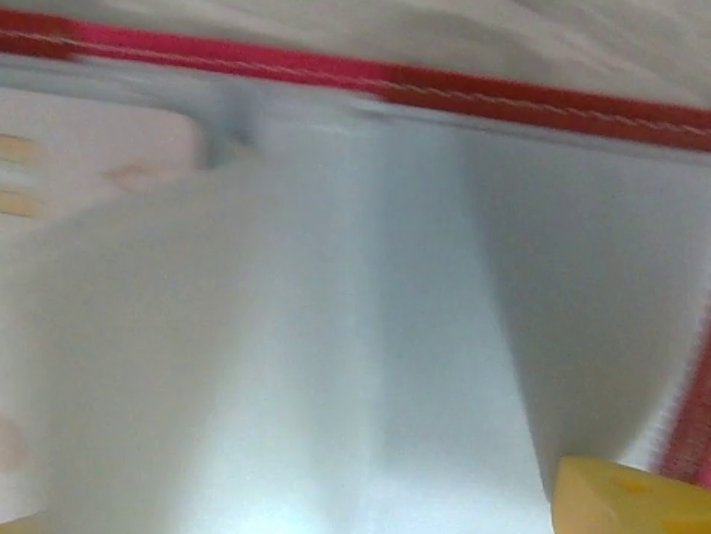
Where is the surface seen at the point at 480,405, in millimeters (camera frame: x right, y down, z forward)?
(20, 22, 91)

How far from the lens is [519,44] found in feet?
0.257

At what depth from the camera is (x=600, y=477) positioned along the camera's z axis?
0.262ft

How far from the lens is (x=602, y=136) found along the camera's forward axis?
7.9 cm

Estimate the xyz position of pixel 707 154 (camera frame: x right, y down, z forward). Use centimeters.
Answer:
(4.8, -1.6, 7.8)

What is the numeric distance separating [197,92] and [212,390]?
0.149 ft

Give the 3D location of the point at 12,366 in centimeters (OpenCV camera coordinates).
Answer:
(-5.6, 1.6, 9.8)

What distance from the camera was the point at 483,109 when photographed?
0.080 metres

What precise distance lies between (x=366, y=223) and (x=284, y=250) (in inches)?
0.49

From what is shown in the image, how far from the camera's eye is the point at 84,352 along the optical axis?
3.74 inches

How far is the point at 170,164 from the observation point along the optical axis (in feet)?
0.273

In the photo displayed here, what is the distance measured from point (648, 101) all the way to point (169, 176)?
0.067 m

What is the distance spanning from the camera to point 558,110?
0.258 ft

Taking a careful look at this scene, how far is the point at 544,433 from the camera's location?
9.1 cm

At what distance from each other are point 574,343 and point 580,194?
23 mm

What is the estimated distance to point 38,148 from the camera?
85mm

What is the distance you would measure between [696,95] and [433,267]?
43 millimetres

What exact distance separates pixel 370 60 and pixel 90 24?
4.0 cm
